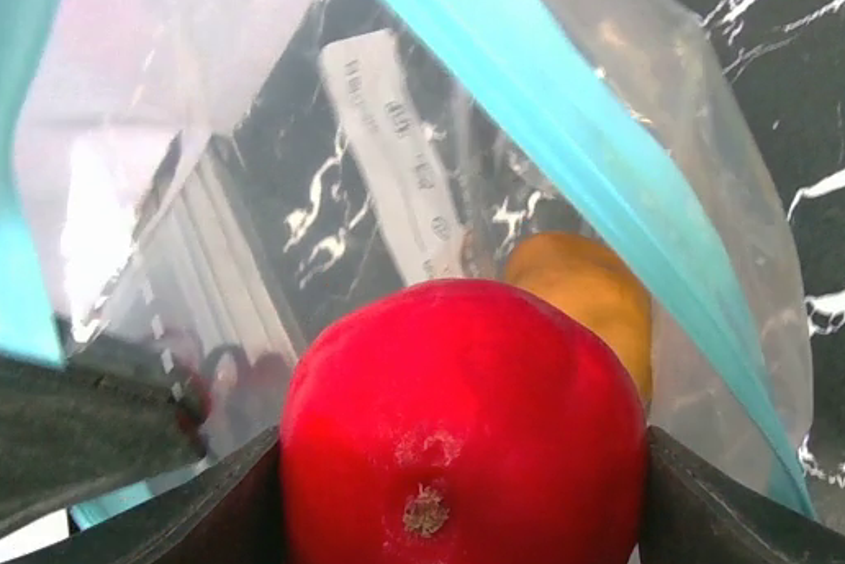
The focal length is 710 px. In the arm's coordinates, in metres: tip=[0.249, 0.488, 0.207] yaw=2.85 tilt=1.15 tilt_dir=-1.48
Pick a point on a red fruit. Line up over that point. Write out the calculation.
Red fruit: pixel (465, 422)
Spot straight below the gripper: (749, 438)
Error right in the image ≈ 0.029 m, after correcting for the viewing angle (in raw pixels, the point is left of the landing spot)
Error up in the image ≈ 0.001 m
Image right, in the arm's axes = (cos(yaw), sin(yaw)) = (cos(2.85), sin(2.85)) = (-0.958, 0.287)
Image up, in the arm's axes = (-sin(yaw), cos(yaw)) = (-0.287, -0.958)
Move = error right * image right + error up * image up = 0.029 * (-0.958, 0.287) + 0.001 * (-0.287, -0.958) = (-0.028, 0.007) m
Target = tip + move = (0.249, 0.488) + (-0.028, 0.007) = (0.221, 0.495) m
Distance to move = sqrt((-0.028)^2 + 0.007^2) = 0.029 m
Lined up to begin with (within 0.02 m)? 0.029 >= 0.02, so no
